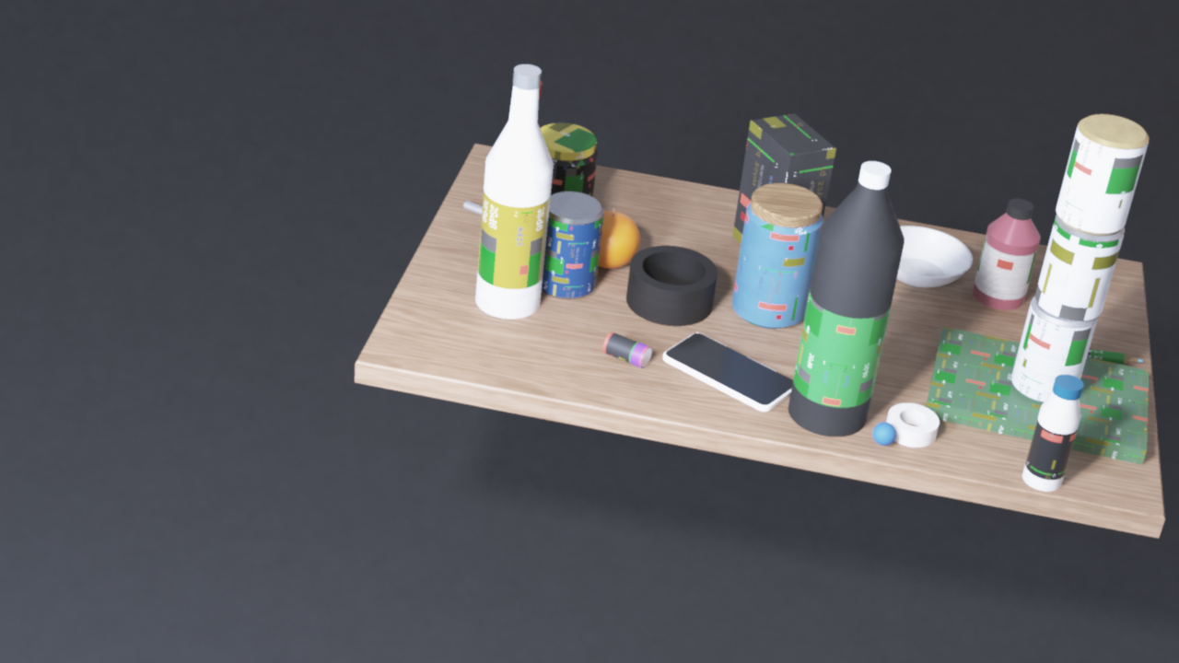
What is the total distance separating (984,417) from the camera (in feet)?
7.12

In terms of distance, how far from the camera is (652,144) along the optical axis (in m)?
4.04

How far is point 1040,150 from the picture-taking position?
13.727 feet

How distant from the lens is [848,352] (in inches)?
81.75

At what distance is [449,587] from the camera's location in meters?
2.82

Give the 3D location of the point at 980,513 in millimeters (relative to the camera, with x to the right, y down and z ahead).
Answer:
(620, 288, 3092)

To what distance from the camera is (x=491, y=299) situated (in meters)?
2.27

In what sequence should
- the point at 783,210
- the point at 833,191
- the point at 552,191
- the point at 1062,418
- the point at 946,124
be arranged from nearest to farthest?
the point at 1062,418
the point at 783,210
the point at 552,191
the point at 833,191
the point at 946,124

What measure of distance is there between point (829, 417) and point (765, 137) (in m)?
0.41

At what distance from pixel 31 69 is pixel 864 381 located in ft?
8.21

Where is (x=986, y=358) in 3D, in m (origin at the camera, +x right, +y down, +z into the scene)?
(0.460, 0.032, 2.263)

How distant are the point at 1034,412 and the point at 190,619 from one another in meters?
1.22

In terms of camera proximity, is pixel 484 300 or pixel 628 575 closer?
pixel 484 300

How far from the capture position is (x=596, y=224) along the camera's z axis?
2274 mm

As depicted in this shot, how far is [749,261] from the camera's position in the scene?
2274 mm

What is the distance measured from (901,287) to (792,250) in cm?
23.4
